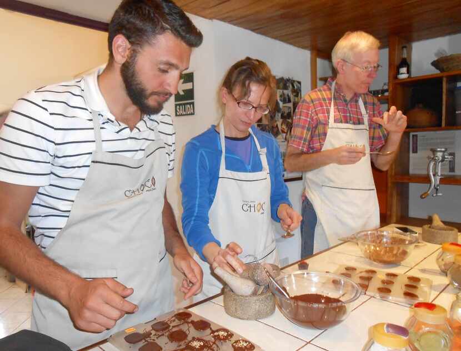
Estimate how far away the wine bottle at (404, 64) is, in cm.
302.7
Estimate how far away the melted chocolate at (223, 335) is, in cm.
80.8
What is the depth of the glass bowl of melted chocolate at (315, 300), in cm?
90.6
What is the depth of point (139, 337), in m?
0.792
